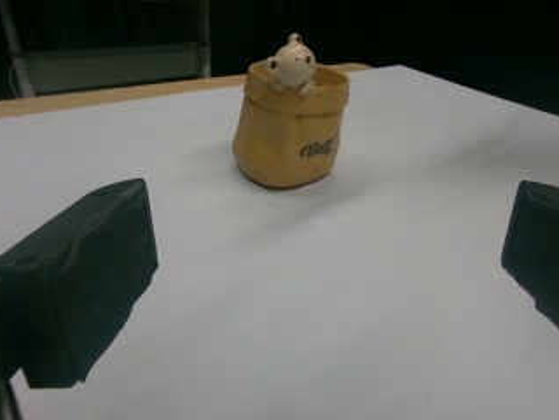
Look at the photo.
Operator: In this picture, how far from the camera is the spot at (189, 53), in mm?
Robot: about 1825 mm
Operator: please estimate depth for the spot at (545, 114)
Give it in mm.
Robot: about 528 mm
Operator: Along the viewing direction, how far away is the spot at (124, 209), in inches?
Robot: about 3.1 in
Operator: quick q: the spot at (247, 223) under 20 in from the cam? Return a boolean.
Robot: true
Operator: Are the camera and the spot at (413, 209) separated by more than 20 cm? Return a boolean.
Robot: true
